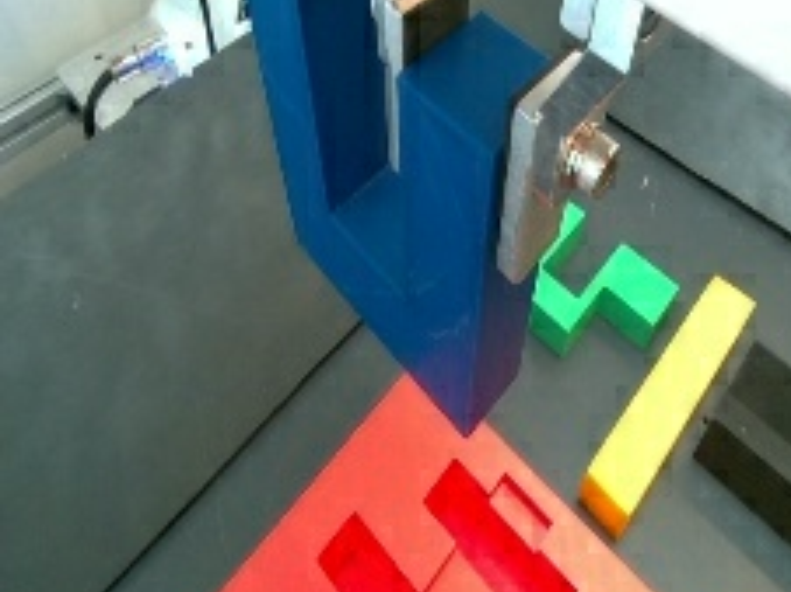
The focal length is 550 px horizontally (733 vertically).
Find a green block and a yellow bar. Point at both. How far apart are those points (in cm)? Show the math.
Green block: pixel (631, 292), depth: about 48.5 cm
Yellow bar: pixel (617, 481), depth: about 39.4 cm
Difference in the image plane: about 11.2 cm
Depth difference = 48.5 - 39.4 = 9.1 cm
Total distance = sqrt(difference in the image plane^2 + depth difference^2) = sqrt(11.2^2 + 9.1^2) = 14.4 cm
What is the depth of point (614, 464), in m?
0.400
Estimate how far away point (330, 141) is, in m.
0.195
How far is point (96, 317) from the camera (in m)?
0.389
